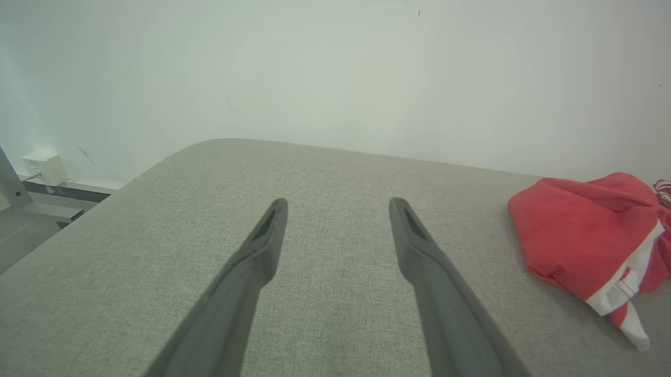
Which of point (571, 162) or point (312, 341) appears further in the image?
point (571, 162)

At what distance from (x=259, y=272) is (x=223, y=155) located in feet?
1.240

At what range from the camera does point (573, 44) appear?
19.50 inches

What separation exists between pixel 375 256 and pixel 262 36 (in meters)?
0.533

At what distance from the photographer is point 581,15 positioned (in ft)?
1.536

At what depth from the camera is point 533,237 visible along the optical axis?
24.8 cm

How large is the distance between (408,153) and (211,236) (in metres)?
0.518

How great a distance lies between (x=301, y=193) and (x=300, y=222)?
5.8 cm

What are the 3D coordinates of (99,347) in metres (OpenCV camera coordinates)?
(-0.160, 0.101, 0.161)

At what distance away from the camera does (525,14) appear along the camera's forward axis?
1.571 feet

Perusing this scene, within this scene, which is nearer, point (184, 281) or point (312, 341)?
point (312, 341)

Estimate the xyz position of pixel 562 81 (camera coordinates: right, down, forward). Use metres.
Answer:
(0.497, -0.260, 0.531)

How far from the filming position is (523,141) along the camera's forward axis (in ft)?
1.978

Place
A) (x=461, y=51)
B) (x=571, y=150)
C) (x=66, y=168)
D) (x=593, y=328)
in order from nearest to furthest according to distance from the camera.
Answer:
(x=593, y=328) → (x=461, y=51) → (x=571, y=150) → (x=66, y=168)

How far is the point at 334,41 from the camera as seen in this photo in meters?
0.529

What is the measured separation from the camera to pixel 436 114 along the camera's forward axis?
58.9cm

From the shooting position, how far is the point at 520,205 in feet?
0.931
